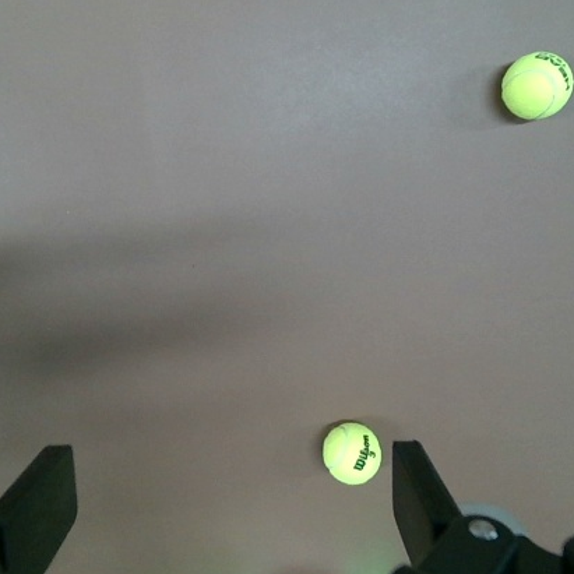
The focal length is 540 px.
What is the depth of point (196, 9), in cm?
57.1
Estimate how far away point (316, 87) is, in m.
0.587
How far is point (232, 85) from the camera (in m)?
0.587
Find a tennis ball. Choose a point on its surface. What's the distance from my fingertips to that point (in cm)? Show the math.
Where the fingertips would meet: at (234, 450), depth: about 16.4 cm
Tennis ball: at (538, 83), depth: about 53.2 cm
Ahead = object depth - fingertip depth = 53.2 - 16.4 = 36.8 cm
Right of the fingertips: about 27.7 cm
Down from the fingertips: about -22.9 cm
Total distance = sqrt(ahead^2 + right^2 + down^2) = sqrt(36.8^2 + 27.7^2 + (-22.9)^2) = 51.4 cm
